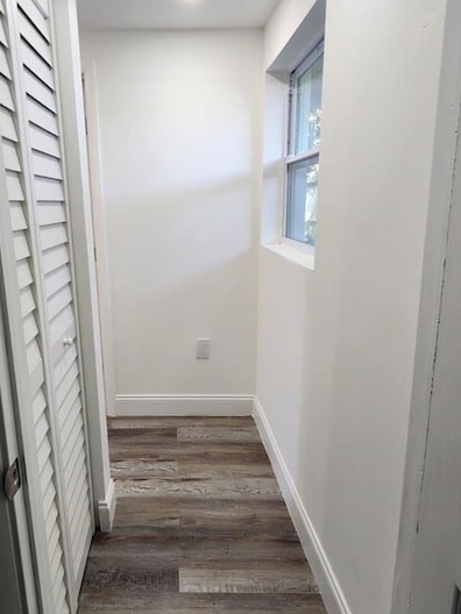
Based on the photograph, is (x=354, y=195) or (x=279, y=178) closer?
(x=354, y=195)

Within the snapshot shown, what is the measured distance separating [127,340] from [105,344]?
15 centimetres

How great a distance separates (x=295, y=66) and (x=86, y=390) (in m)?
1.97

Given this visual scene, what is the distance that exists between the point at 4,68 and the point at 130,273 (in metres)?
1.66

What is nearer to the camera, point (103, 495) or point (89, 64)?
point (103, 495)

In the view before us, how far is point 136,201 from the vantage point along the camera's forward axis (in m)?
2.37

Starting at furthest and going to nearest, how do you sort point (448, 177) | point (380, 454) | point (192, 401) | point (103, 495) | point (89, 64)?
1. point (192, 401)
2. point (89, 64)
3. point (103, 495)
4. point (380, 454)
5. point (448, 177)

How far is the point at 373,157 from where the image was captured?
112cm

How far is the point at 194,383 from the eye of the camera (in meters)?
2.73

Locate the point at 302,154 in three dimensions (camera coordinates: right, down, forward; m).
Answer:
(0.34, -0.77, 2.04)

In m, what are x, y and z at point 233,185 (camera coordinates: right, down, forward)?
(0.00, -0.74, 2.44)

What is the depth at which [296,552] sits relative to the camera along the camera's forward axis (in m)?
1.73

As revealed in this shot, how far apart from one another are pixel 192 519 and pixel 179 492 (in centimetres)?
19

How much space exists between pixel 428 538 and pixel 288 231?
6.29ft

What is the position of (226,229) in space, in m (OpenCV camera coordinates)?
(-0.04, -0.49, 2.50)

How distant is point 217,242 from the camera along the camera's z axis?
2.51 metres

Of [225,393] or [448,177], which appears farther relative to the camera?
[225,393]

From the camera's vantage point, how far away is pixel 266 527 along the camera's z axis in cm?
185

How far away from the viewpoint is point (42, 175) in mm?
1147

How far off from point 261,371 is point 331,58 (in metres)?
1.77

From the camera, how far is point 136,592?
4.90 feet

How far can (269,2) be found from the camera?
6.34 ft

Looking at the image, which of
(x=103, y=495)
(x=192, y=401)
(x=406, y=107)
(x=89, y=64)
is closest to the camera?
(x=406, y=107)
